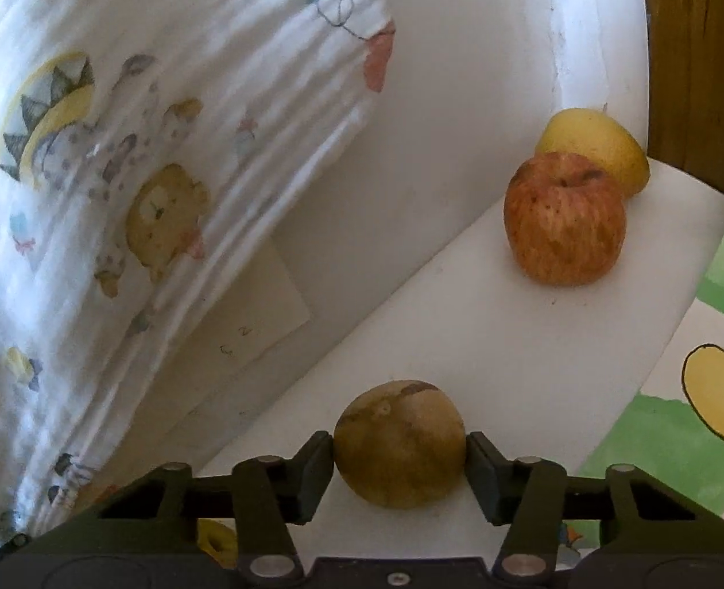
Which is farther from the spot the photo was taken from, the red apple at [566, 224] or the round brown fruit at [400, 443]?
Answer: the red apple
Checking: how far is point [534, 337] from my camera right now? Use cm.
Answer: 18cm
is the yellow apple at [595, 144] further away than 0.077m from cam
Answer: yep
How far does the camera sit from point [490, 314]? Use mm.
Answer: 198mm
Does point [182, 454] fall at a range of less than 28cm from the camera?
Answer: yep
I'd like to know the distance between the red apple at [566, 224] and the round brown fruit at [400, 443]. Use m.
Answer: 0.12m
